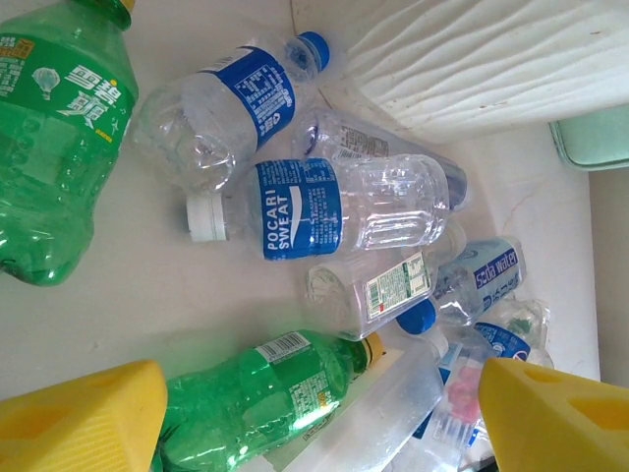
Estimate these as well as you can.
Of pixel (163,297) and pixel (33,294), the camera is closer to pixel (33,294).
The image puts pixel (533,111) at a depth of 9.7 in.
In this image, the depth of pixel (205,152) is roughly 7.9 in.
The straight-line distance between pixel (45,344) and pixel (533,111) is 12.5 in.
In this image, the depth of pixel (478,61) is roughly 8.8 in.
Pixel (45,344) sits 7.8 in from the camera.
